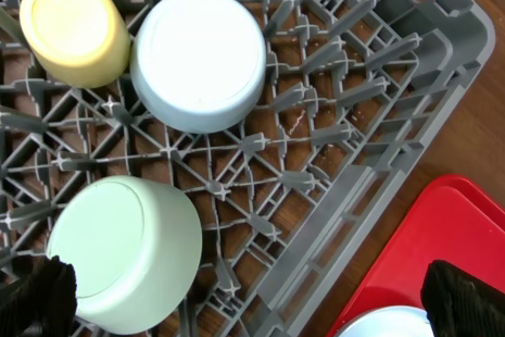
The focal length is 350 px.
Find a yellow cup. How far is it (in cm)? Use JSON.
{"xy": [73, 26], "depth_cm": 22.0}
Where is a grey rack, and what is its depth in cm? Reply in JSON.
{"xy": [380, 34], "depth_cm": 38.8}
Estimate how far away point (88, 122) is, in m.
0.321
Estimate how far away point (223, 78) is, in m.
0.270
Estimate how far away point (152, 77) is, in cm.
26.2
